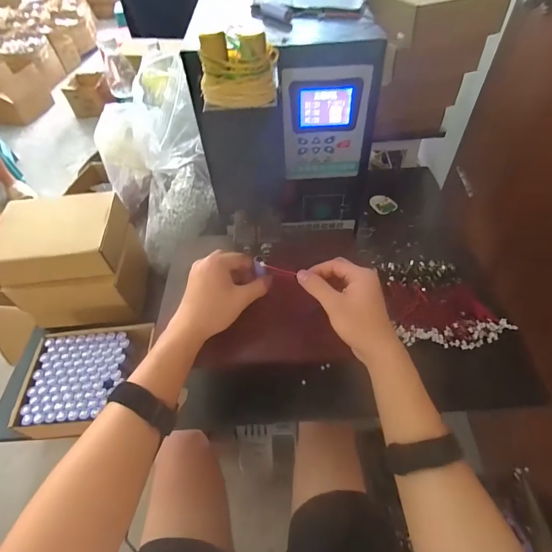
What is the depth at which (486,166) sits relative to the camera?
989 millimetres

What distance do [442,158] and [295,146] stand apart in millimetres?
1187

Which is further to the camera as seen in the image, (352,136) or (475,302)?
(475,302)

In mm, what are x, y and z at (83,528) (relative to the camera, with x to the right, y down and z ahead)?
(-148, 195, 279)

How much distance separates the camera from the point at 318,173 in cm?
51.5

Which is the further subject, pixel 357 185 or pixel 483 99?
pixel 483 99

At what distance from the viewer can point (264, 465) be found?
3.365ft

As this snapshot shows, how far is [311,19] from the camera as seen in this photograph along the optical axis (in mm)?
419

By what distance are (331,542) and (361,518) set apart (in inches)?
1.96

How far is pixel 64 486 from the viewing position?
281 millimetres

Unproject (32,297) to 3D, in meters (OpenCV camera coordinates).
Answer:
(-0.369, 0.032, 0.549)

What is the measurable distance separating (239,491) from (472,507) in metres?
0.874

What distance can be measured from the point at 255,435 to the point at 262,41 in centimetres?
101.8

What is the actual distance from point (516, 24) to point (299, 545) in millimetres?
1220

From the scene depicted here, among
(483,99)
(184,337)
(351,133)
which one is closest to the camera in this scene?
(184,337)

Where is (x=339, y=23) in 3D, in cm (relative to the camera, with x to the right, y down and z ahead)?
(7.6, -30.1, 41.3)

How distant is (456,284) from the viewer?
601 millimetres

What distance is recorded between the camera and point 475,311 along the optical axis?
1.815 ft

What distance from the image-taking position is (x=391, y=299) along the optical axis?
590mm

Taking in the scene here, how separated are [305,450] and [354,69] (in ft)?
1.825

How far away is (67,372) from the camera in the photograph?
502mm

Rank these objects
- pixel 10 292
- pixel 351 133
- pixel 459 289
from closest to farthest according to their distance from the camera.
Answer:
1. pixel 351 133
2. pixel 10 292
3. pixel 459 289

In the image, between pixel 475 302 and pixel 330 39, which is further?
pixel 475 302
